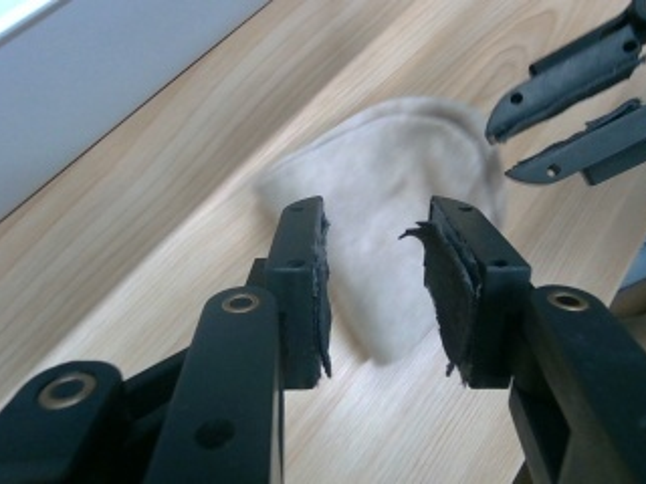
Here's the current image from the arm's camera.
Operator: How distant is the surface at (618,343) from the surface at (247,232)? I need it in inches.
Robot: approximately 5.5 inches
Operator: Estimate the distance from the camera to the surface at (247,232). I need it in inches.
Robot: approximately 7.1 inches
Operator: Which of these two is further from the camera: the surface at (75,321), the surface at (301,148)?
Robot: the surface at (301,148)
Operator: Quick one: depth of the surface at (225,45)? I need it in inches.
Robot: approximately 7.6 inches
